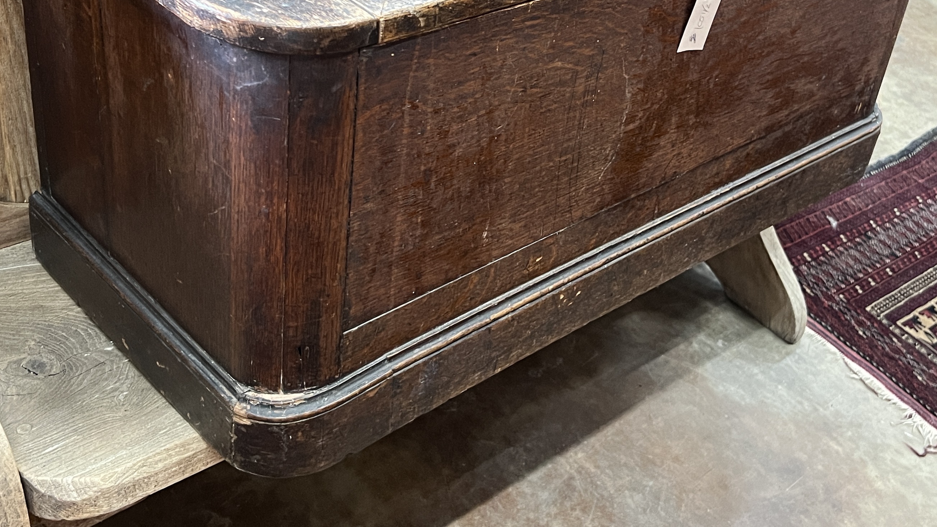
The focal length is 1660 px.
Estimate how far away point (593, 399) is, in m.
2.142
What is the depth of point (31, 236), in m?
1.734
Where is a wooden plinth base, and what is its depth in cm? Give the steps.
Pixel: (451, 343)
Edges: (156, 381), (858, 174)
Size in pixels = √((858 - 156)² + (381 - 174)²) = 732 px
Real size ≈ 71.8 cm
Depth = focal length · real size / size in pixels = 1660 · 71.8 / 732 = 162.8 cm
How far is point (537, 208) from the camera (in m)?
1.612
